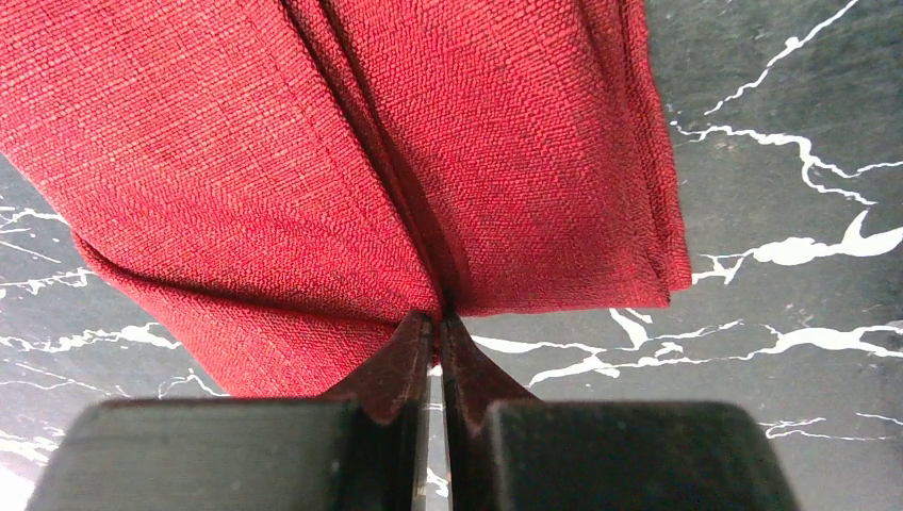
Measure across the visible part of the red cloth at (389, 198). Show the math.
Actual span ~ 16.5 cm
Opposite edges: (48, 198), (676, 198)
Apparent span = 676 - 48 = 628 px
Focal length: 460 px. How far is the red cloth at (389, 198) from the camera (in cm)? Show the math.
Distance = focal length * actual span / apparent span = 460 * 16.5 / 628 = 12.1 cm
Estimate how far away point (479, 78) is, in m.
0.097
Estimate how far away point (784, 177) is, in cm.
10.4
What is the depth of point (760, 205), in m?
0.109
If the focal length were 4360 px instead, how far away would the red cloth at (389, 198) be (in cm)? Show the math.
Distance = focal length * actual span / apparent span = 4360 * 16.5 / 628 = 114.6 cm
